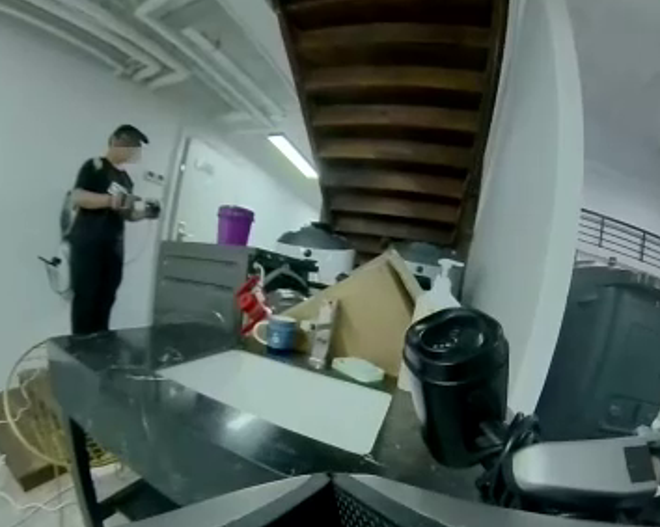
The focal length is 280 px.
Prompt: Checking: how far is the dryer at (459, 386) from my camera right now, in m? A rough figure will do.
Response: Roughly 0.15 m from the viewpoint.

Prompt: Along the viewing direction, how far away is point (381, 107), in m? A rough figure will do.
Response: The depth is 2.06 m.

Prompt: Who is nearer to the camera, point (202, 423) or point (416, 207)?
Response: Point (202, 423) is nearer the lens.

Prompt: What distance separates point (176, 477) from the camera, in m? A rough figure will do.
Response: That's 0.29 m.

Prompt: what depth is point (280, 136) at
I need it in m. A rough figure will do.
Response: The depth is 3.31 m.

